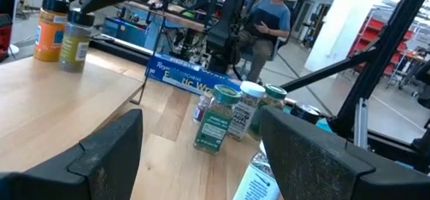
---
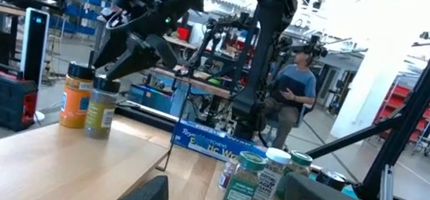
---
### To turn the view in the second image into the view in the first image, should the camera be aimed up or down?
down

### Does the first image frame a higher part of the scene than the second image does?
no

